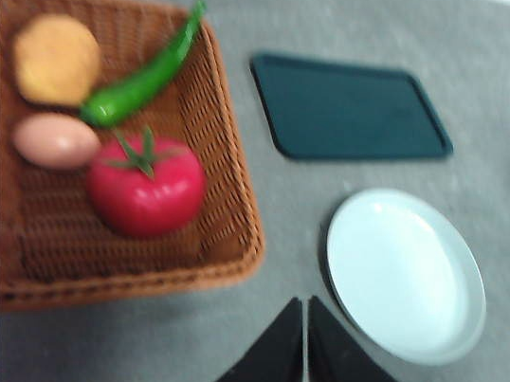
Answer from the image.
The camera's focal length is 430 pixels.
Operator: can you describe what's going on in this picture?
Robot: a brown woven basket holding a few food items sits on a gray surface, including a red tomato and a long green pepper. next to it are an empty dark tray and an empty white plate. part of a black gripper shows at the bottom edge.
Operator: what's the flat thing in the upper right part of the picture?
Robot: a dark green rectangular tray
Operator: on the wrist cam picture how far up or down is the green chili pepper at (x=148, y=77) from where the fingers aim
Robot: 4.3cm up
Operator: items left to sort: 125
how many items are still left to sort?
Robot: 125 items
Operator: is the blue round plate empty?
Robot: the round plate is actually white, not blue, and it's empty.
